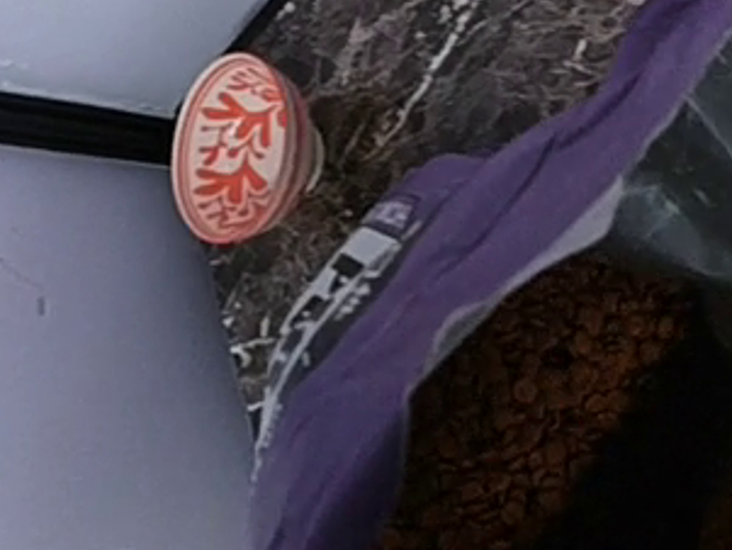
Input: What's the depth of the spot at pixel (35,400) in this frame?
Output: 51.1 centimetres
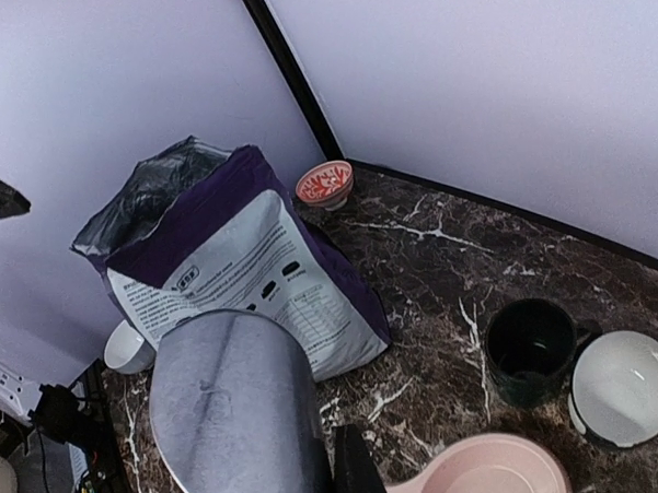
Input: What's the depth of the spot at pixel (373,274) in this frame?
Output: 55.6 centimetres
